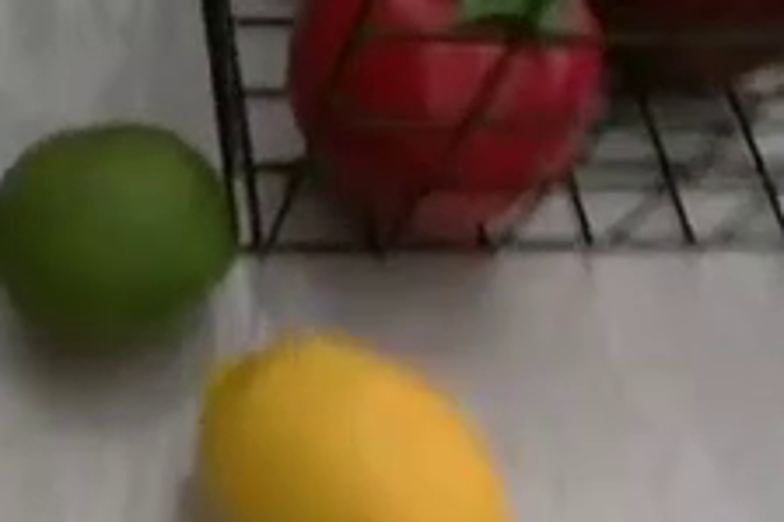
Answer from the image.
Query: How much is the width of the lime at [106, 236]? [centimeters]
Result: 5.3cm.
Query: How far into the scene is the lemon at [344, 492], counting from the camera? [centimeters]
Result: 20.7cm.
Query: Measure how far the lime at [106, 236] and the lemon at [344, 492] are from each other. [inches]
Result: 2.9in.
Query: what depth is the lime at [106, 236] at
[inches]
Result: 9.2in.
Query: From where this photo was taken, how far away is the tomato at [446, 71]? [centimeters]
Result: 24.1cm.
